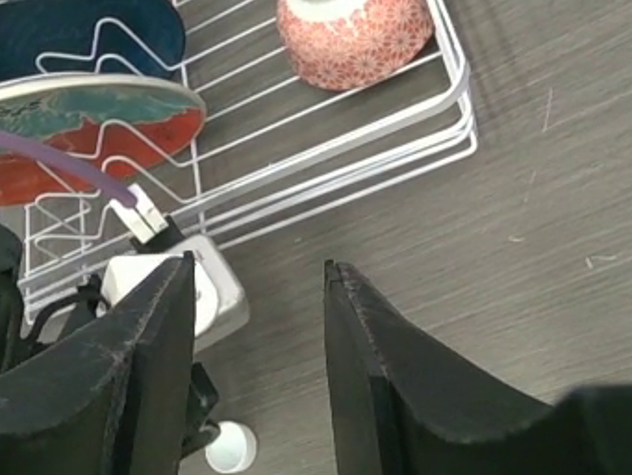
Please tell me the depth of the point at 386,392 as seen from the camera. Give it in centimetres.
8.3
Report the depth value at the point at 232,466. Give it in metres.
0.457
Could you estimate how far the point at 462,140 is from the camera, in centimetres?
44.5
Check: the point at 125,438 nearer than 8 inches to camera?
Yep.
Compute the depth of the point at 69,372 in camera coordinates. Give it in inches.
3.4
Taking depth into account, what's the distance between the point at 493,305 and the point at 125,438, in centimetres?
36.5
